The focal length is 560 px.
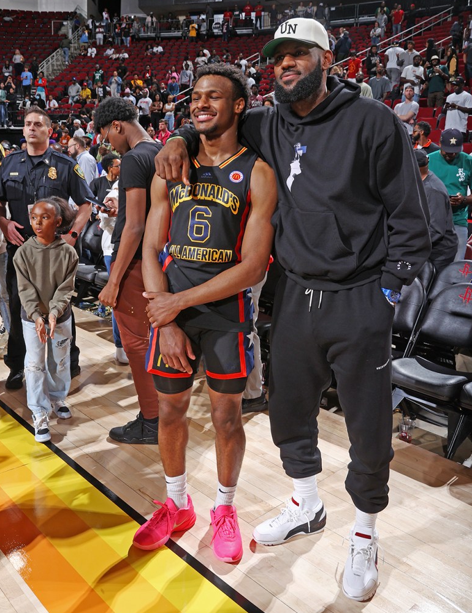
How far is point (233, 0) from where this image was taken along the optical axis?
73.8ft

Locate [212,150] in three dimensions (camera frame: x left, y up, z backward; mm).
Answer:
(87, 576, -2055)

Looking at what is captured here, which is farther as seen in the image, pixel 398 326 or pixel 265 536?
pixel 398 326

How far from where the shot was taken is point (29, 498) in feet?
8.53

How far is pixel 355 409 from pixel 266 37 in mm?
20770

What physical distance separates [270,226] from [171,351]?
1.92ft

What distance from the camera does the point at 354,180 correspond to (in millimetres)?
1831

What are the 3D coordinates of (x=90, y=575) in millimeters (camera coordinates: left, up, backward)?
(555, -1025, -2129)

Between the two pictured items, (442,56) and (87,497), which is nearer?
(87,497)

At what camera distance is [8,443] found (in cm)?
308

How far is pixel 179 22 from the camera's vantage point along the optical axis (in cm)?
2278

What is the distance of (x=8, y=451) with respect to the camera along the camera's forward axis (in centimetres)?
300

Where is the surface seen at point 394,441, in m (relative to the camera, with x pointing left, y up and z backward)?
(-0.89, -0.76, -3.14)

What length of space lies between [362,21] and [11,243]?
18.8m

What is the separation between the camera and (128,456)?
297 centimetres

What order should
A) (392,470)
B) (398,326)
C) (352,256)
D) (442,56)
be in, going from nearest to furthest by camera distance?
(352,256) → (392,470) → (398,326) → (442,56)

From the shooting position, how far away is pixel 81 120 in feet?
43.8

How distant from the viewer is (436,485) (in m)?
2.72

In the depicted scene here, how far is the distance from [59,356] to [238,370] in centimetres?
157

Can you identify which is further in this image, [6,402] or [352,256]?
[6,402]

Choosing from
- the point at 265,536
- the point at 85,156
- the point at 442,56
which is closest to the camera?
the point at 265,536

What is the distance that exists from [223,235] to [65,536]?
1430mm

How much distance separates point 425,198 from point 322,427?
5.74 ft
